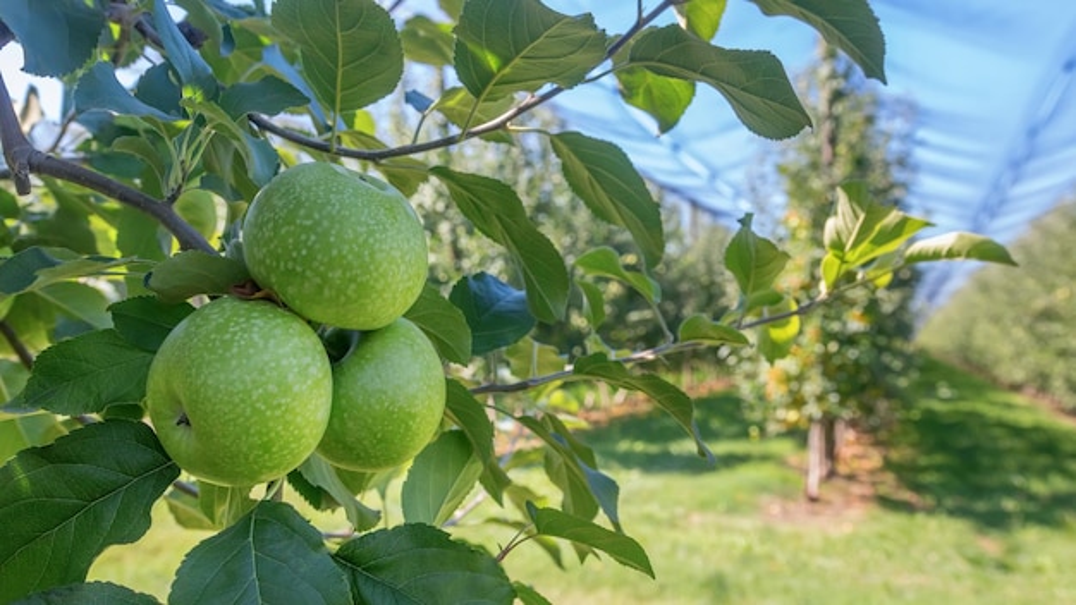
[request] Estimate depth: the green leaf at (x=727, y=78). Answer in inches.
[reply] 21.8 inches
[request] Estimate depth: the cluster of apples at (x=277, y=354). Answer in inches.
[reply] 17.7 inches
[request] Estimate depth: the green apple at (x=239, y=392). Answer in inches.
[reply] 17.5 inches
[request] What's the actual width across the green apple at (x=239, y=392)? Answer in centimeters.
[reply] 7.3 centimeters
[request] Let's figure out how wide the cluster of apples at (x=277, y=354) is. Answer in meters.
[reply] 0.136 meters
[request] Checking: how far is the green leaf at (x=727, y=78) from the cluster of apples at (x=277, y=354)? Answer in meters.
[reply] 0.252 meters
